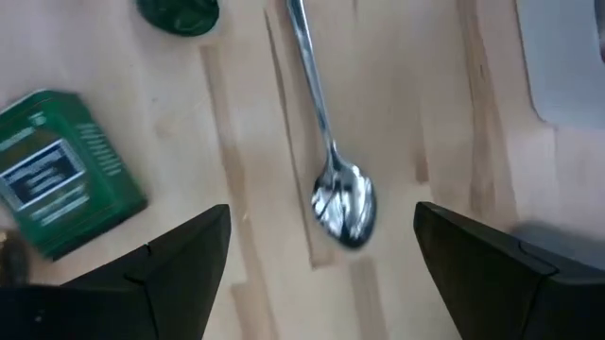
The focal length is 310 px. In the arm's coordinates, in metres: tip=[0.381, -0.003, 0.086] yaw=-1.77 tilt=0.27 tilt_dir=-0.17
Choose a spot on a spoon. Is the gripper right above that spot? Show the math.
Spoon: pixel (333, 179)
Going straight down, the gripper lands at: (319, 185)
Error right in the picture ≈ 0.009 m
Error up in the picture ≈ 0.004 m
Picture right, in the arm's axes = (cos(yaw), sin(yaw)) = (cos(-1.77), sin(-1.77)) = (-0.198, -0.980)
Picture up, in the arm's axes = (-sin(yaw), cos(yaw)) = (0.980, -0.198)
Move = error right · picture right + error up · picture up = 0.009 · (-0.198, -0.980) + 0.004 · (0.980, -0.198) = (0.002, -0.010) m
New position = tip + move = (0.381, -0.003) + (0.002, -0.010) = (0.383, -0.013) m
Distance to move = √(0.002² + (-0.010)²) = 0.010 m
Lined up (within 0.02 m)? 0.010 < 0.02, so yes
